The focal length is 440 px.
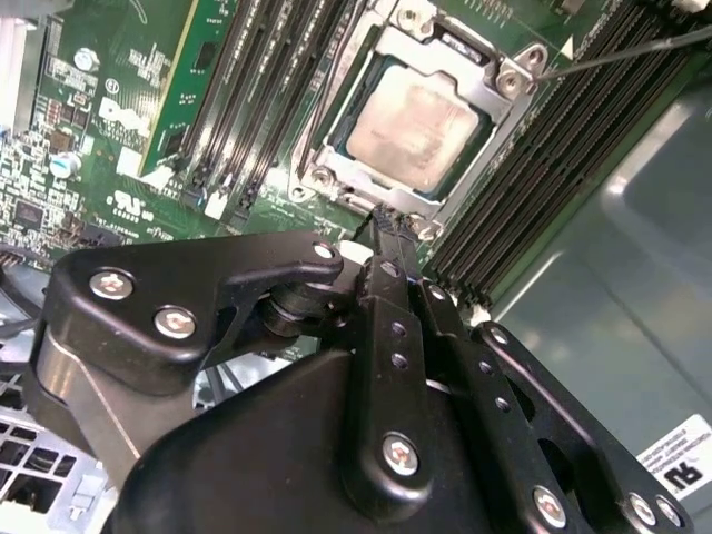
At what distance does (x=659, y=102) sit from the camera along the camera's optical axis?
180 millimetres

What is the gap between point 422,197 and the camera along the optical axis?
19.2cm

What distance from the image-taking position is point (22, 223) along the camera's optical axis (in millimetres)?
198

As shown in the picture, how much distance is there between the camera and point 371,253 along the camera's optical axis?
0.455ft

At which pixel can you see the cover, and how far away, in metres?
(474, 87), 0.167 metres

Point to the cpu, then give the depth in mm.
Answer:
(423, 122), 173 mm

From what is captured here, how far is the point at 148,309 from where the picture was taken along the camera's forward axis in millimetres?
69

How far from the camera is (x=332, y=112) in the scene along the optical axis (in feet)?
0.572

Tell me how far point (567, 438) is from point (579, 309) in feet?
0.341

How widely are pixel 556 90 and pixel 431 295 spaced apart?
110 millimetres

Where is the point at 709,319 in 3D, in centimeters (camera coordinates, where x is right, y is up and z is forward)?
(11.2, -1.7, 13.8)

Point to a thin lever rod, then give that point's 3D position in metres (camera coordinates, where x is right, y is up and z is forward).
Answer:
(650, 47), at (0.085, 0.063, 0.126)

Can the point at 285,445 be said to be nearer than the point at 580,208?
Yes

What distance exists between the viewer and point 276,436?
63mm

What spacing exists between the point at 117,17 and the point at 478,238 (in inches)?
6.75

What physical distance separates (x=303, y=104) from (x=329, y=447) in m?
0.141

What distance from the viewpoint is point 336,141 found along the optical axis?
0.178 metres

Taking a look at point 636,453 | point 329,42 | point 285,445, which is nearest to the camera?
point 285,445

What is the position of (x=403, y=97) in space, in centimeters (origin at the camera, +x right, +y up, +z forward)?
(1.9, 6.4, 16.8)

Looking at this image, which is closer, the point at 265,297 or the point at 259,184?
the point at 265,297
